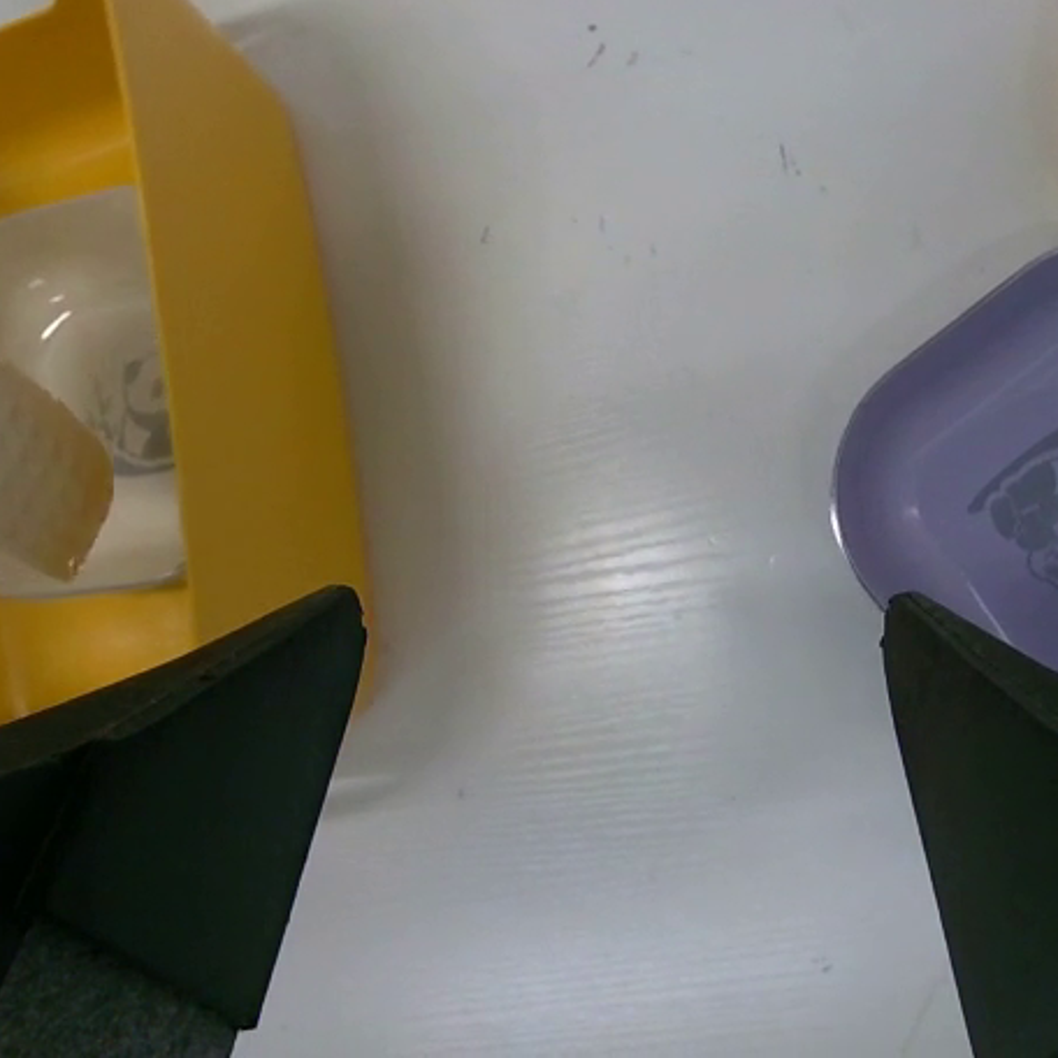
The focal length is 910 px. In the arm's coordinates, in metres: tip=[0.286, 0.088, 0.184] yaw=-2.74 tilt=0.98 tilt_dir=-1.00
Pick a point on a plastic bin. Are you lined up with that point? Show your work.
Plastic bin: at (93, 112)
Spot straight below the gripper: (763, 592)
Error right in the image ≈ -0.275 m
Error up in the image ≈ 0.197 m
Image right, in the arm's axes = (cos(yaw), sin(yaw)) = (cos(-2.74), sin(-2.74)) = (-0.920, -0.391)
Image up, in the arm's axes = (-sin(yaw), cos(yaw)) = (0.391, -0.920)
Move = error right × image right + error up × image up = -0.275 × (-0.920, -0.391) + 0.197 × (0.391, -0.920) = (0.330, -0.074) m
Goal = tip + move = (0.286, 0.088) + (0.330, -0.074) = (0.616, 0.014) m
Distance to move = √(0.330² + (-0.074)²) = 0.338 m
Lined up (within 0.02 m)? 0.338 ≥ 0.02, so no
